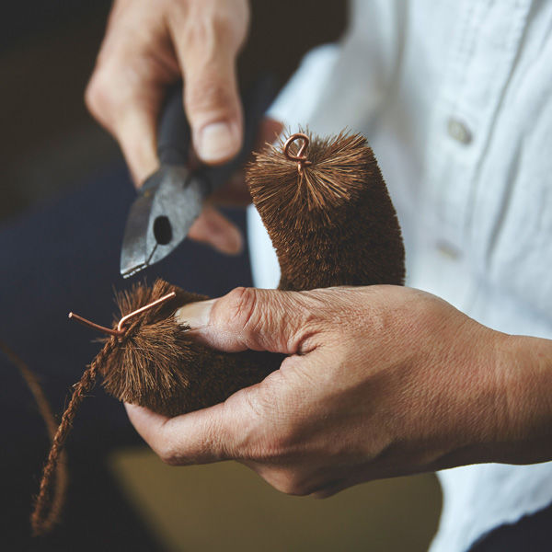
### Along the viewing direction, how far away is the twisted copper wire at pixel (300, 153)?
about 14.0 inches

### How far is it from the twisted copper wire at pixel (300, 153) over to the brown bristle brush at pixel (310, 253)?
about 2.0 inches

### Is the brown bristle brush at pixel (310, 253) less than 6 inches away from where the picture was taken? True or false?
false

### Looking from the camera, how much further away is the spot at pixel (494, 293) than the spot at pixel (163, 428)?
about 4.4 inches

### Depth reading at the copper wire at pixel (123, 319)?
about 14.4 inches

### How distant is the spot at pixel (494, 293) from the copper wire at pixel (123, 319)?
about 10.0 inches

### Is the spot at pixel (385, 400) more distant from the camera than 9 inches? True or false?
true

